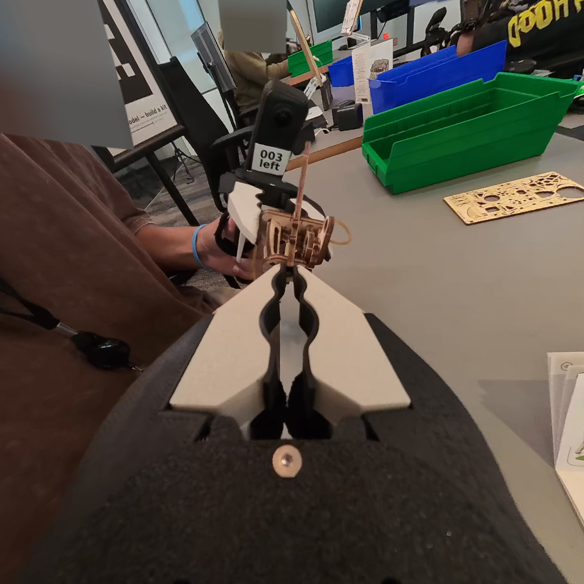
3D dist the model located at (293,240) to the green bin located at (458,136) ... 17.7 inches
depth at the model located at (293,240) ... 6.1 inches
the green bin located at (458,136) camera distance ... 16.4 inches
